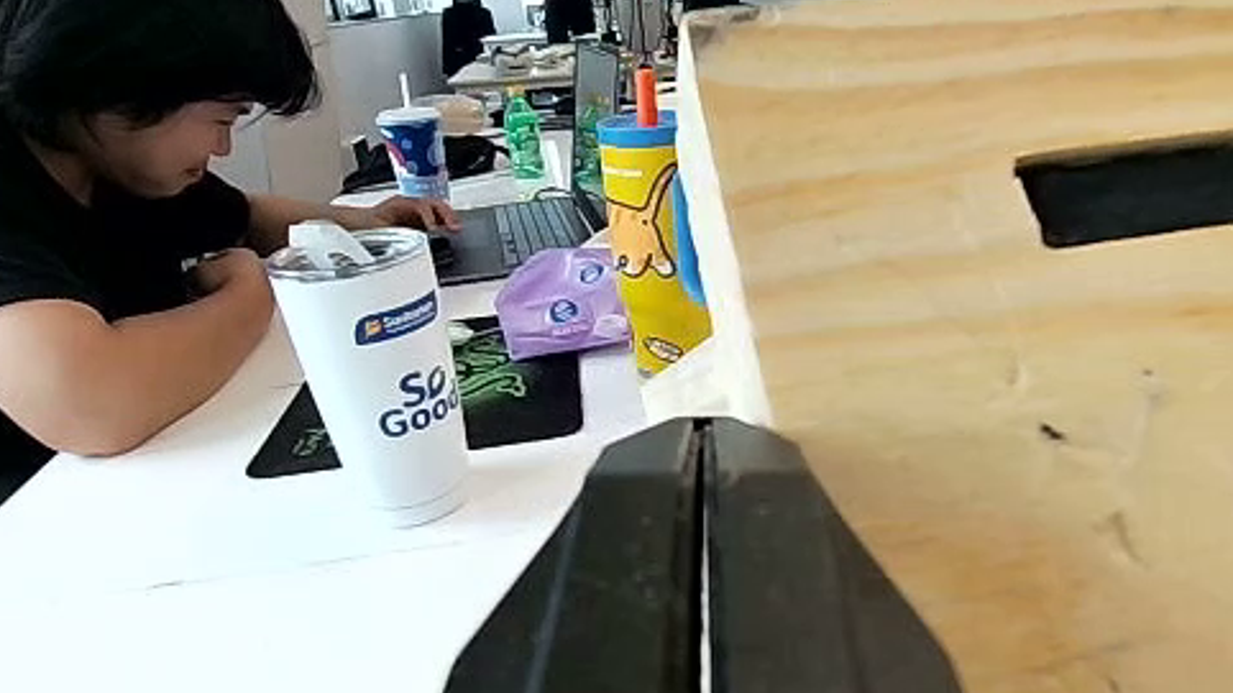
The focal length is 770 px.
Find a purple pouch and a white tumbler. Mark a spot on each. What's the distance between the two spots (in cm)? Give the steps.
Purple pouch: at (556, 305), depth ~ 67.7 cm
White tumbler: at (356, 295), depth ~ 41.3 cm
Gap in the image plane ~ 6.3 cm
Depth gap = 67.7 - 41.3 = 26.4 cm
Straight-line distance = sqrt(gap in the image plane**2 + depth gap**2) = sqrt(6.3**2 + 26.4**2) = 27.1 cm
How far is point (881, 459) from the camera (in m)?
0.093
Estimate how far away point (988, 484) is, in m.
0.092
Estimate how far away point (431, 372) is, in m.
0.455
